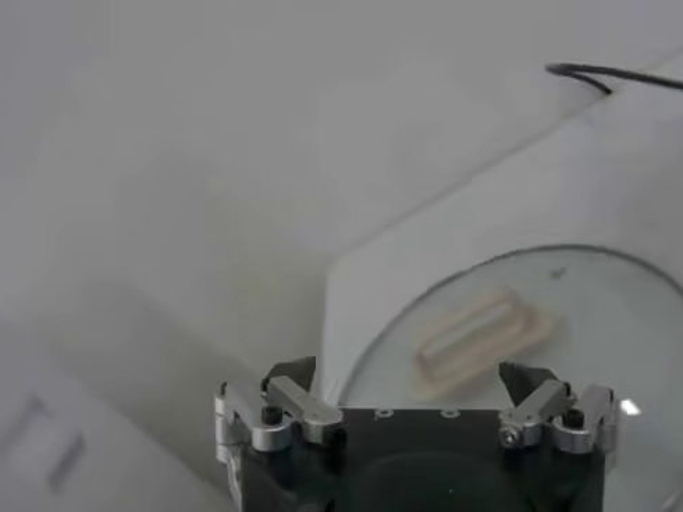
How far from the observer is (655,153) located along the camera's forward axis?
0.41 m

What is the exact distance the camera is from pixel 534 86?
1.829ft

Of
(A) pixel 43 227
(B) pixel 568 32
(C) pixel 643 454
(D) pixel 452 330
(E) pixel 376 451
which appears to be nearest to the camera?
(E) pixel 376 451

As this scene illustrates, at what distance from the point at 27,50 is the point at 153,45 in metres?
0.13

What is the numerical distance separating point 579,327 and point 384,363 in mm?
166

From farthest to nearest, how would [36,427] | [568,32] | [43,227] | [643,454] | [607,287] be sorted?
[43,227] → [568,32] → [36,427] → [607,287] → [643,454]

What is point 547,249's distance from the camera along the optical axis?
0.39 metres

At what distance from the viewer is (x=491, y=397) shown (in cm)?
29.5

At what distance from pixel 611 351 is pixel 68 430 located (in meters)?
0.53

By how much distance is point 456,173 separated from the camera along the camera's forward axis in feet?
1.97

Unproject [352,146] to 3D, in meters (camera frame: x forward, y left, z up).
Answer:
(0.580, -0.015, 0.138)

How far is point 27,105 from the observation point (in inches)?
21.24

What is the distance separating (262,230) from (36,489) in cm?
35.2

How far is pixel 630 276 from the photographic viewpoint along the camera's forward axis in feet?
1.01

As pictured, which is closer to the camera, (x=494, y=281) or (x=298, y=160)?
(x=494, y=281)

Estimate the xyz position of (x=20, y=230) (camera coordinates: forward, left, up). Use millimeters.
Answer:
(602, 395, 32)

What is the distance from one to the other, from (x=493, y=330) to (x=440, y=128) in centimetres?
35.7

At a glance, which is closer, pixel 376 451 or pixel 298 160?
pixel 376 451

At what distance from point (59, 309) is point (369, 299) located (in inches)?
17.34

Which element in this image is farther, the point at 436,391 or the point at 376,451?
the point at 436,391

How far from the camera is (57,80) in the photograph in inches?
20.82

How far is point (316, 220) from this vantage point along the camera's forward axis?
2.032 feet

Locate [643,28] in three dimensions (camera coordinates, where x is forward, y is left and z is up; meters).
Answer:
(0.535, -0.377, 0.285)
